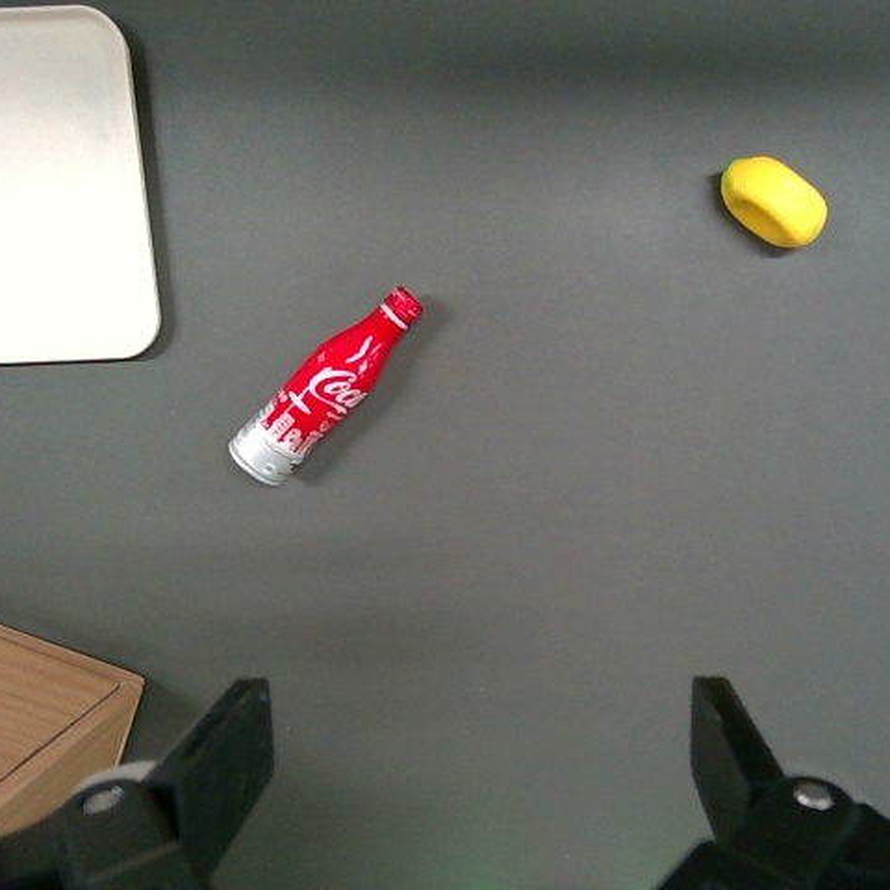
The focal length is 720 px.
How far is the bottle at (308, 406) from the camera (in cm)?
57.2
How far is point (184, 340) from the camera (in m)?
0.594
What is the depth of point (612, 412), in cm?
59.6
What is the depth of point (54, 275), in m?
0.585
